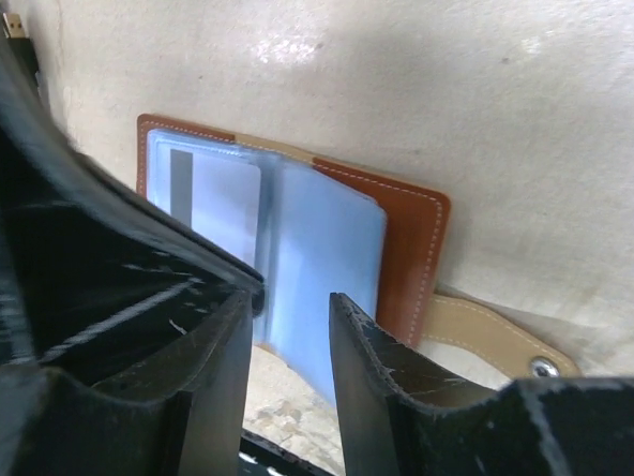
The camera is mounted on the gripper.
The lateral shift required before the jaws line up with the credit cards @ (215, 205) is 3.4 cm to the left.
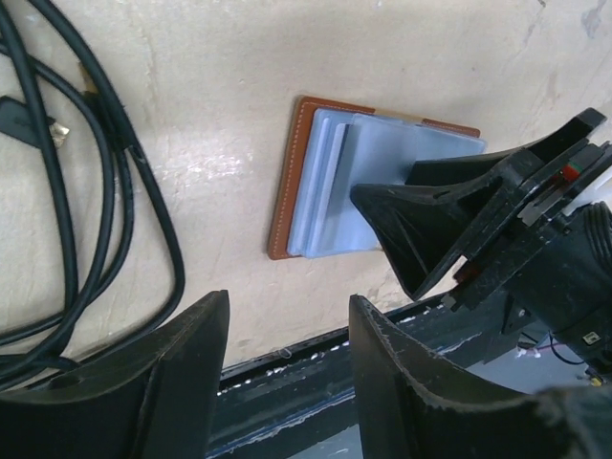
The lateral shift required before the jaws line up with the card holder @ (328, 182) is 2.0 cm to the right.
